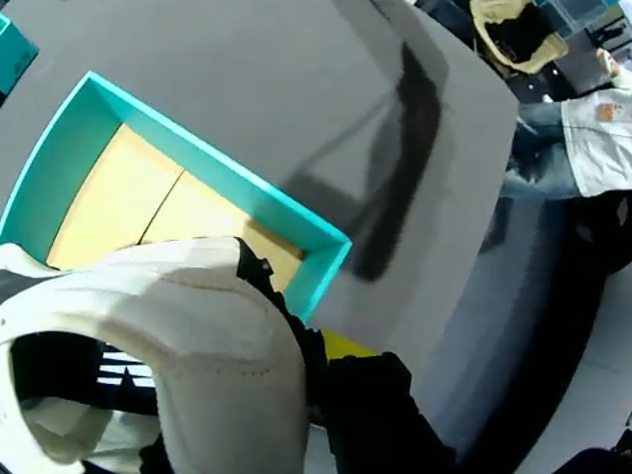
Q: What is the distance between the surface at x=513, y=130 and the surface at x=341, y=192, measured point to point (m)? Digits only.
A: 0.496
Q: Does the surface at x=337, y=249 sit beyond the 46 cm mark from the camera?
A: No
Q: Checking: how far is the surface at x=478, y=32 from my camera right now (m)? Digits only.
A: 1.124
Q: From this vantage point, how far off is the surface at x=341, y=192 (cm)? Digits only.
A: 41.6
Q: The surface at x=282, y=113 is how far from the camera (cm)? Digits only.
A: 40.1
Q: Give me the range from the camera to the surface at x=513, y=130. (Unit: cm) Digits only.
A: 52.3
